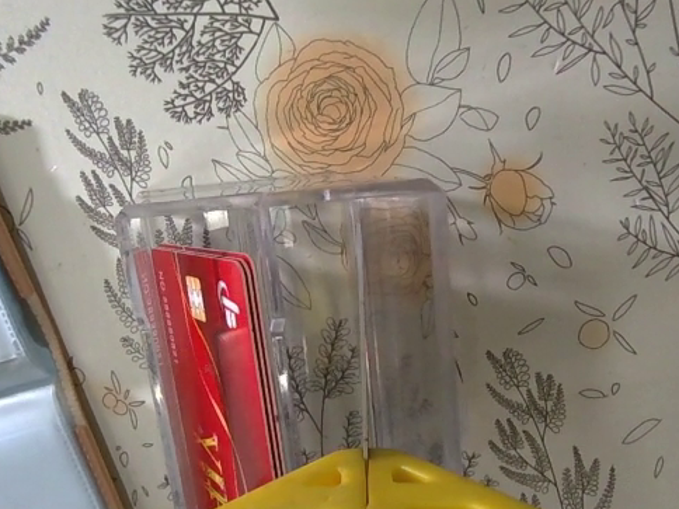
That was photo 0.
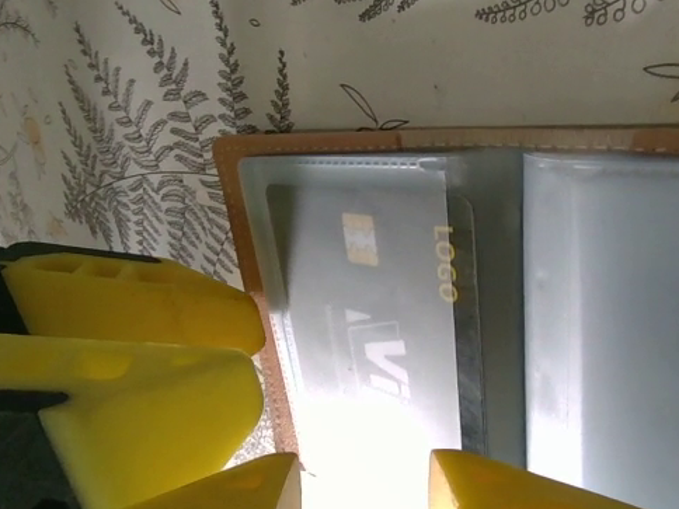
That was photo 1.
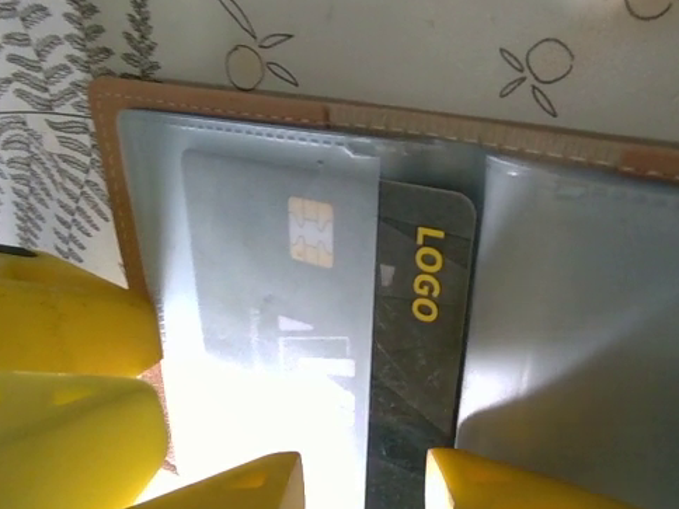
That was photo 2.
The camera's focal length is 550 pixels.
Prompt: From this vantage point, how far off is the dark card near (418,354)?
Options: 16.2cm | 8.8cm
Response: 8.8cm

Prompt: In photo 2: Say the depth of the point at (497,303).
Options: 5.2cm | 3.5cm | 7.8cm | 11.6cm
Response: 7.8cm

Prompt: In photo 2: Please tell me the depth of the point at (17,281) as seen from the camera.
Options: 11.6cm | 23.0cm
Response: 11.6cm

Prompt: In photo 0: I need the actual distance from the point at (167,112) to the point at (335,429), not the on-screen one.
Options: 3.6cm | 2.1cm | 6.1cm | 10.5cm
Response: 10.5cm

